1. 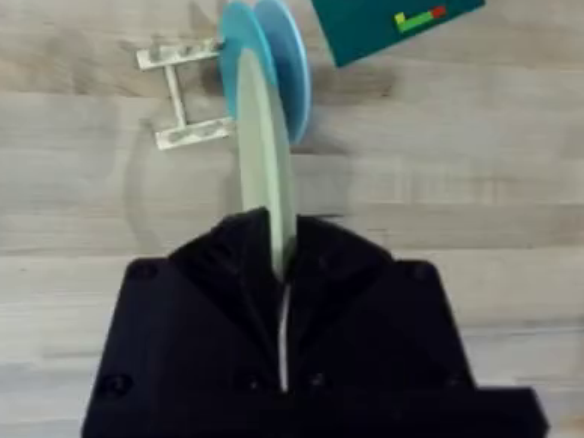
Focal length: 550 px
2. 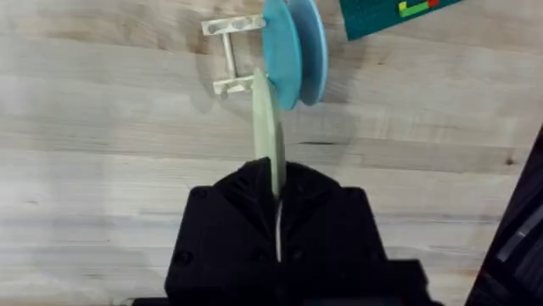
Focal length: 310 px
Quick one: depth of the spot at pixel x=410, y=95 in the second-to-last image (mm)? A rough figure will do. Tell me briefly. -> The spot at pixel x=410, y=95 in the second-to-last image sits about 521 mm away.
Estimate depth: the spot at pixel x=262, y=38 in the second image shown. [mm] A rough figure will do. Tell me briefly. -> 364 mm or so.
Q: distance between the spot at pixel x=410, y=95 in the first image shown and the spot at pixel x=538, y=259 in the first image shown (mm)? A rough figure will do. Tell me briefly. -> It comes to 221 mm.
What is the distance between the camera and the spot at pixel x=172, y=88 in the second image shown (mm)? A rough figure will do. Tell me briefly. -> It's 380 mm away.
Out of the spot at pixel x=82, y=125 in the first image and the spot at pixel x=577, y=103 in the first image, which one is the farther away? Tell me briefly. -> The farther one is the spot at pixel x=577, y=103 in the first image.
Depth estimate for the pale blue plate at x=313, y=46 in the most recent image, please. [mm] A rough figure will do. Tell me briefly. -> Around 283 mm.
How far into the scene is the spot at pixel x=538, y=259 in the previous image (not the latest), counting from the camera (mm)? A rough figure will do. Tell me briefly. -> The depth is 580 mm.
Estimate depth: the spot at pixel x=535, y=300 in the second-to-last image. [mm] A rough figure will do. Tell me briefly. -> Maybe 585 mm.
